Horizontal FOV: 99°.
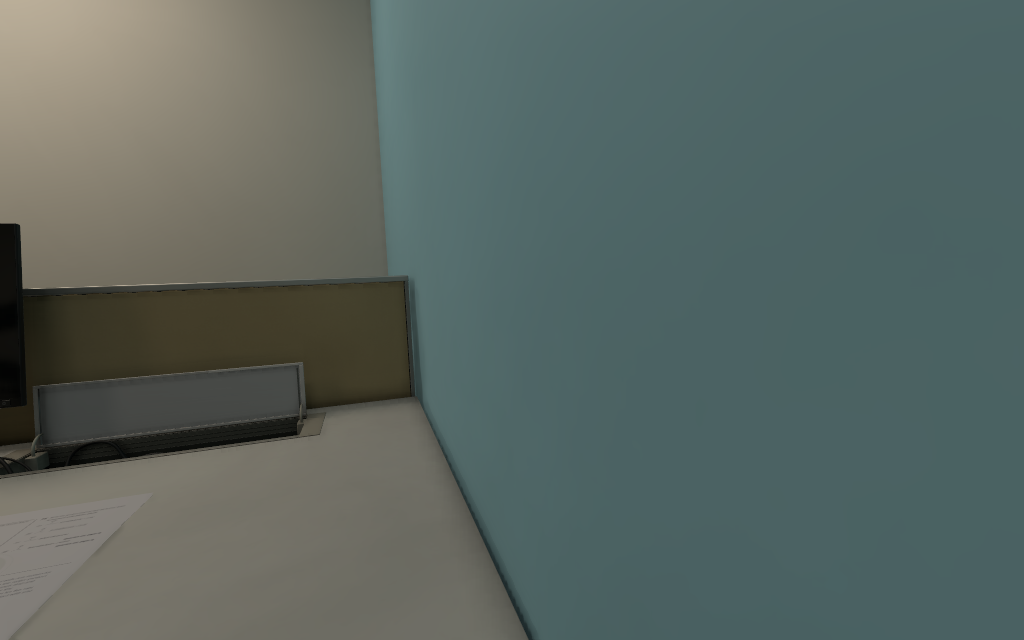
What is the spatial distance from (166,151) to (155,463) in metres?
1.534

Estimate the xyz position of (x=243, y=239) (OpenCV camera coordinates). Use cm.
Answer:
(-108.7, -32.6, 178.9)

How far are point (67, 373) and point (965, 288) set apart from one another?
1.164 metres

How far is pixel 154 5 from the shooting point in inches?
64.47

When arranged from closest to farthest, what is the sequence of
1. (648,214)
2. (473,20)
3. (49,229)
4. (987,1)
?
(987,1)
(648,214)
(473,20)
(49,229)

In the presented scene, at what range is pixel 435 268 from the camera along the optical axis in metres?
0.664

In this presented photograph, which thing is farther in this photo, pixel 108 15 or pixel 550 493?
pixel 108 15

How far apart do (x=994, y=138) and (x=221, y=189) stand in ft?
7.011

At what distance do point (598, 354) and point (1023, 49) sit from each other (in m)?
0.156

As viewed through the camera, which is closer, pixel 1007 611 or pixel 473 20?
pixel 1007 611

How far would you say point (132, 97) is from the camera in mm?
1639

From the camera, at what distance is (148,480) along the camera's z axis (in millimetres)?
618

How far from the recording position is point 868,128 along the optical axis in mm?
93

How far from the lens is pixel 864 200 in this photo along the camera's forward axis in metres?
0.094

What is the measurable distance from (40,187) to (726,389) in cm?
232.0

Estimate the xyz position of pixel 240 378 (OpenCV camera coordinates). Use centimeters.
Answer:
(-52.3, 11.3, 85.1)

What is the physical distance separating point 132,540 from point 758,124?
65.4 cm

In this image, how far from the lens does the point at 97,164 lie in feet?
5.324

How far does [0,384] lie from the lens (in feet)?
2.215

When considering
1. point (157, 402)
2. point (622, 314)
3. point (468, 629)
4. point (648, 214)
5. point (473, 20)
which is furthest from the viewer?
point (157, 402)

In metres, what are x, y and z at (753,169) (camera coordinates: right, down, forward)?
(0.066, -0.041, 0.120)

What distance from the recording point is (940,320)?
0.273 feet

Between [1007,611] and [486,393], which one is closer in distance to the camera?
[1007,611]
